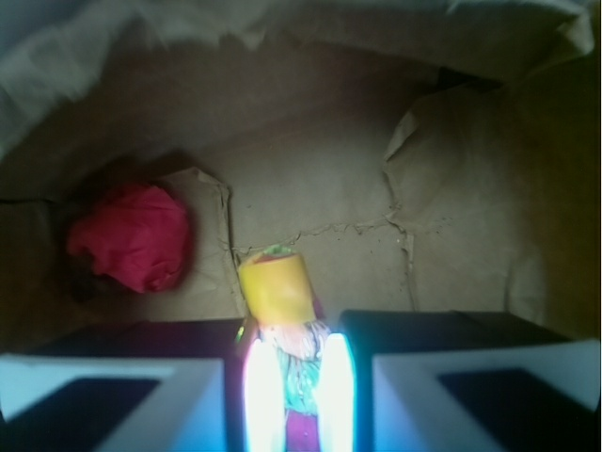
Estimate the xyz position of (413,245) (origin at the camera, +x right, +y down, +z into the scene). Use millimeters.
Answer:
(76, 9, 183)

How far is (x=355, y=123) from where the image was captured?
0.605ft

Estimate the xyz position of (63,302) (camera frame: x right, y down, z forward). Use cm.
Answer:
(-14.0, 4.6, 18.7)

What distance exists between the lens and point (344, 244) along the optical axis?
186 mm

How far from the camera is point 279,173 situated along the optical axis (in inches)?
7.42

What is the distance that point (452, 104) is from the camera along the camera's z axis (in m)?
0.176

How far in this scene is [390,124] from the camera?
184 mm

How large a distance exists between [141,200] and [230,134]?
0.211ft

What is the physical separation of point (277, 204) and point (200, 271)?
0.061 meters

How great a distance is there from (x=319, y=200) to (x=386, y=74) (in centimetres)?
8.2

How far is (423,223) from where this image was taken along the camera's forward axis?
18.5 cm

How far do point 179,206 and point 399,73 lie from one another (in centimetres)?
14.9

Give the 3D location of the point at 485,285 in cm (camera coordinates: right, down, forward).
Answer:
(11.7, 3.2, 17.6)

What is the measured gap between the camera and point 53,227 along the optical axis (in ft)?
0.627

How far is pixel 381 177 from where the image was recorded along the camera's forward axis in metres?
0.188

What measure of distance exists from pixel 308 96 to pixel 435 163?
85 millimetres

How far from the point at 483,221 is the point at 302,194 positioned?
109mm

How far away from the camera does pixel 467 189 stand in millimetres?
181
